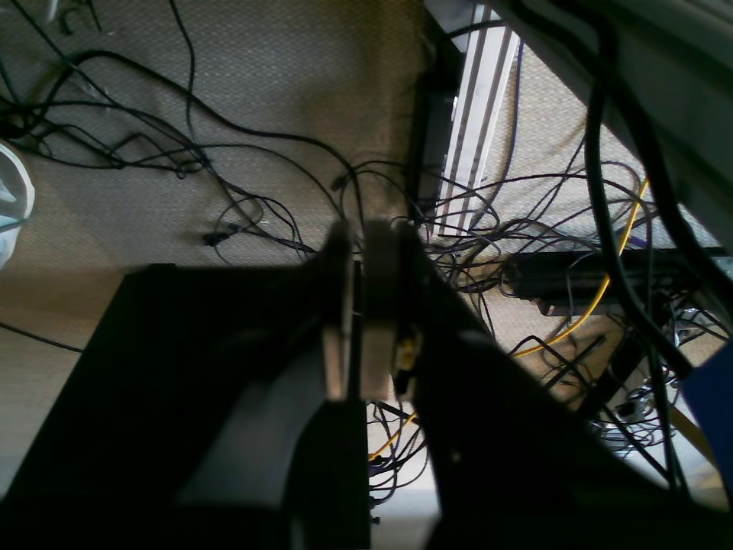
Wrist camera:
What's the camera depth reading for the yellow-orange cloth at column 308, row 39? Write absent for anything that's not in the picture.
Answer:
absent
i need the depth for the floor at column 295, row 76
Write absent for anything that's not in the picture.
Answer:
23.2 in.
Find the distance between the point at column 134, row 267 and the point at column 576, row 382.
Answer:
42.3 in.
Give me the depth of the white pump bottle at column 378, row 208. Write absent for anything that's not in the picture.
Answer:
absent
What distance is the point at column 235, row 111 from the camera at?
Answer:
24.5 in.
